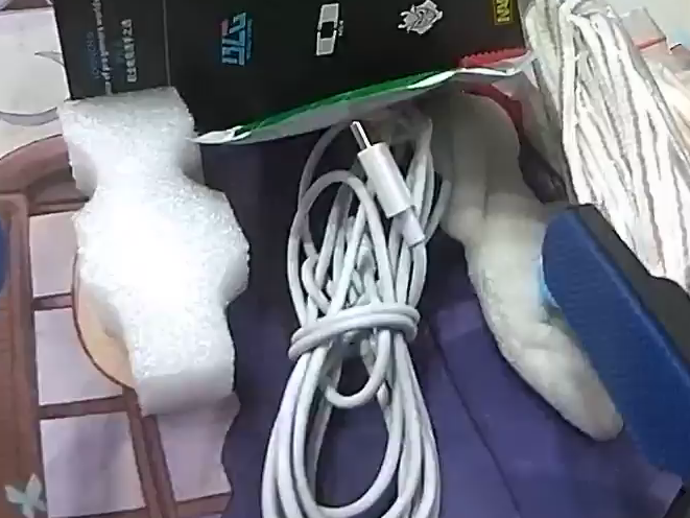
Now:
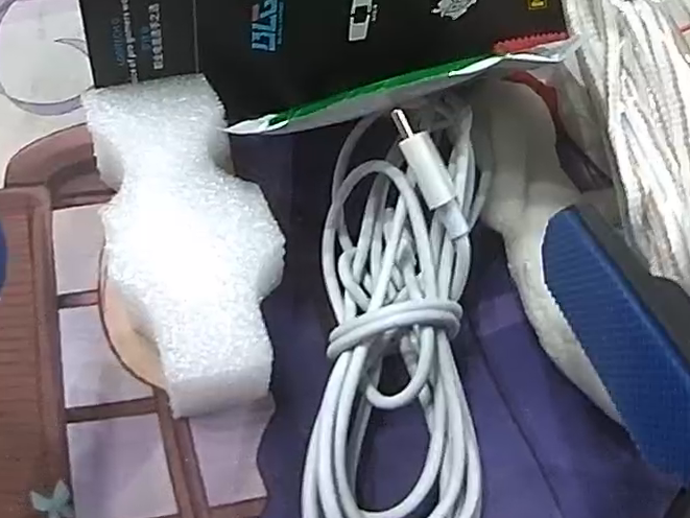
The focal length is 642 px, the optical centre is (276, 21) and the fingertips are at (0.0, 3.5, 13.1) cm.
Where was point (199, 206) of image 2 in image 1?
[168, 213]
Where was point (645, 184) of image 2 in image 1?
[598, 193]
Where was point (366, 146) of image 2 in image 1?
[331, 157]
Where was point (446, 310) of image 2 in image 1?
[402, 314]
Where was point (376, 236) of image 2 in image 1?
[338, 243]
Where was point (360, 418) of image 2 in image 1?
[320, 417]
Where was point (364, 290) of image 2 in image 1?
[326, 295]
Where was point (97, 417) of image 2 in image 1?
[69, 414]
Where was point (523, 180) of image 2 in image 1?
[483, 190]
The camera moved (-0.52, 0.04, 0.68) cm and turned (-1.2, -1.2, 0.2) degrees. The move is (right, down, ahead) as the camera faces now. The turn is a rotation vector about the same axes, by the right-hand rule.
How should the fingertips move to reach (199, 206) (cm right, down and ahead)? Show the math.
In image 1: (168, 213)
Lens distortion: too large to triangulate
Depth by eye ~ 14.6 cm
Right of the camera = (x - centre x) * depth / focal length = (199 - 276) * 14.6 / 642 = -1.8 cm
Down from the camera = (y - centre y) * depth / focal length = (206 - 21) * 14.6 / 642 = 4.2 cm
Offset = (right, down, depth) - fingertips = (-1.8, 4.2, 14.6) - (0.0, 3.5, 13.1) = (-1.8, 0.7, 1.5) cm
Would the fingertips close on that exact spot? maybe
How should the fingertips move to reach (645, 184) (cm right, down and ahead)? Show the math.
In image 1: (598, 193)
Lens distortion: too large to triangulate
Depth by eye ~ 11.5 cm
Right of the camera ~ 7.7 cm
Down from the camera ~ 3.4 cm
Offset = (right, down, depth) - fingertips = (7.7, 3.4, 11.5) - (0.0, 3.5, 13.1) = (7.7, -0.1, -1.6) cm
Would the fingertips close on that exact spot? no
